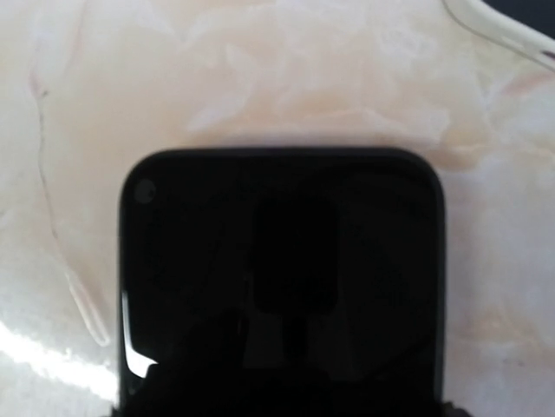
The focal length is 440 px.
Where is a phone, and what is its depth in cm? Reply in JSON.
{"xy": [321, 241], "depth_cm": 10.5}
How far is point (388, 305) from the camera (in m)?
0.103
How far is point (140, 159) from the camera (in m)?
0.115
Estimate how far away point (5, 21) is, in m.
0.120
